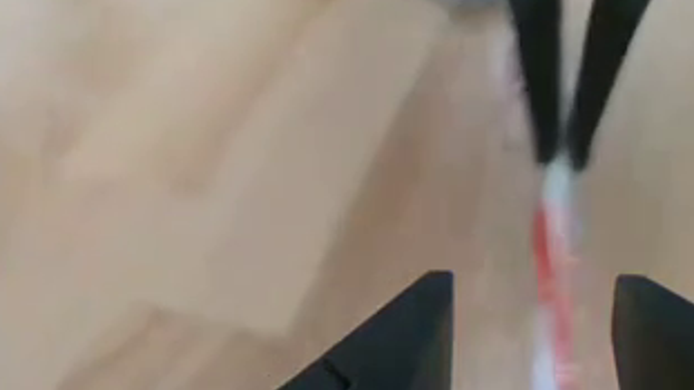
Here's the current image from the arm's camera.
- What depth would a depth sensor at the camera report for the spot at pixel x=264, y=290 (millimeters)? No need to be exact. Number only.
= 194
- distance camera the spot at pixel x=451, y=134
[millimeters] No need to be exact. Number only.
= 219
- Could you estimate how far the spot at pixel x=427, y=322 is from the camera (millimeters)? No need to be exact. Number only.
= 85
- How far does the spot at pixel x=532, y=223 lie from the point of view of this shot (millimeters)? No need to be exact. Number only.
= 192
